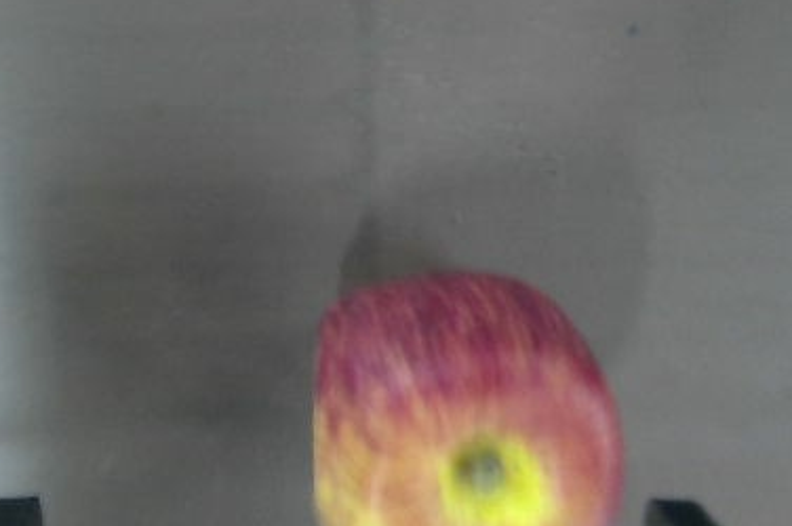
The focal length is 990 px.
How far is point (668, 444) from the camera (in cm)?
24.2
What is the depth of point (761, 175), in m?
0.227
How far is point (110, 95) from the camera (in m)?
0.225
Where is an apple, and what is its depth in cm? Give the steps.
Pixel: (468, 421)
Edges: (314, 438), (620, 438)
Size in pixels = 620 − 314 = 306 px
Real size ≈ 5.6 cm
Distance = focal length × real size ÷ size in pixels = 990 × 5.6 ÷ 306 = 18.1 cm
